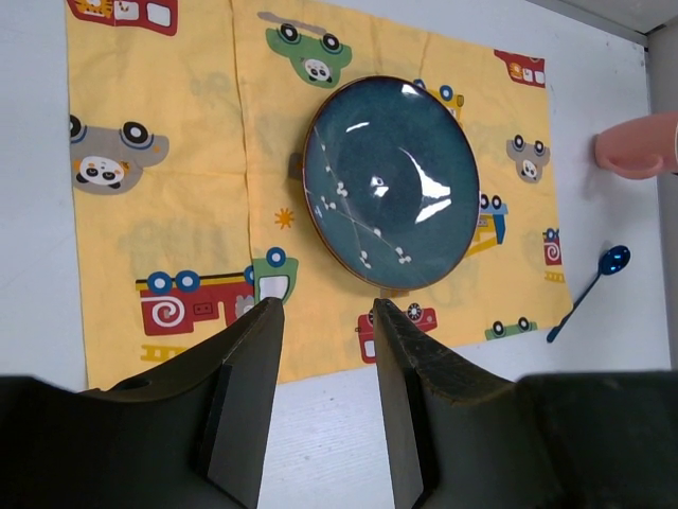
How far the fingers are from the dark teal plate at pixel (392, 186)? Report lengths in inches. 11.9 in
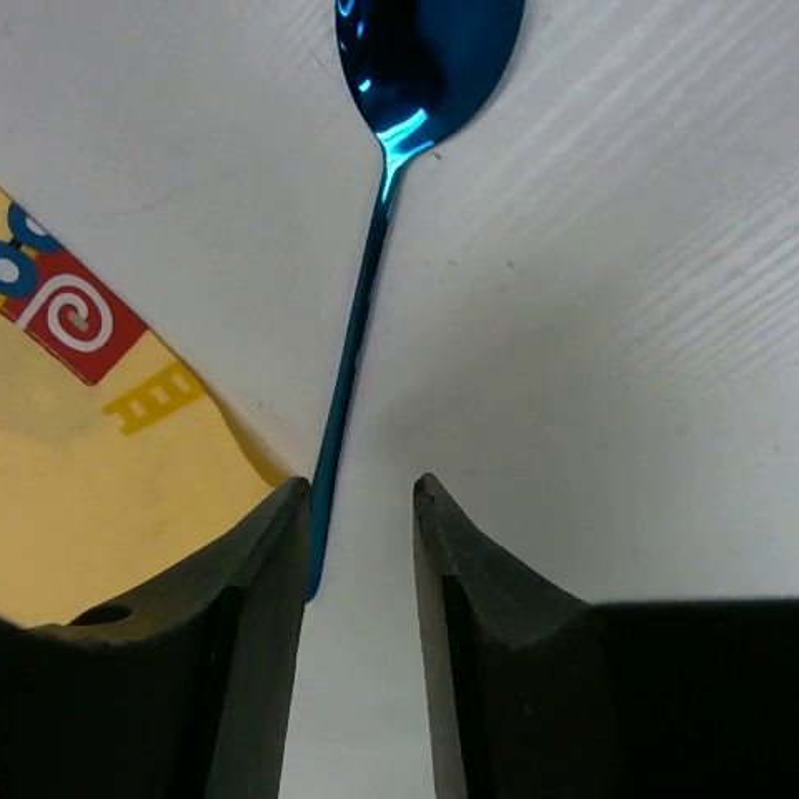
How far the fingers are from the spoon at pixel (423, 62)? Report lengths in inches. 3.9 in
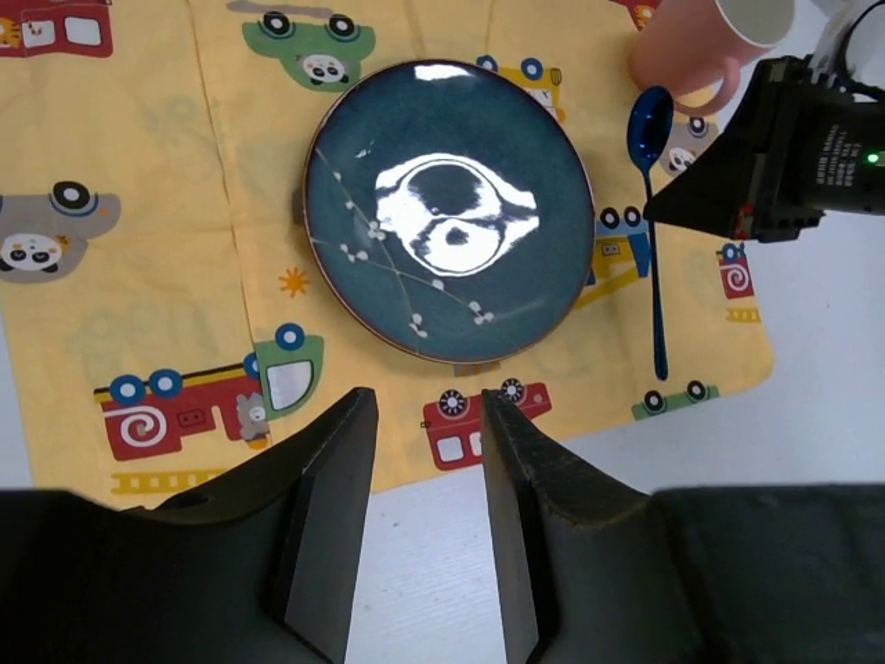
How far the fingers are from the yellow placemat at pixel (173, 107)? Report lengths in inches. 11.9 in
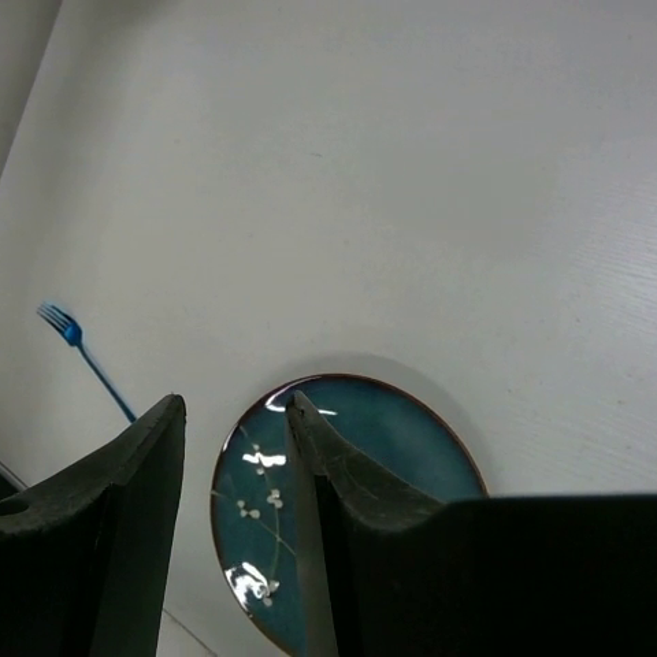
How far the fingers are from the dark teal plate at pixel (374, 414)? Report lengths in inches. 10.1 in
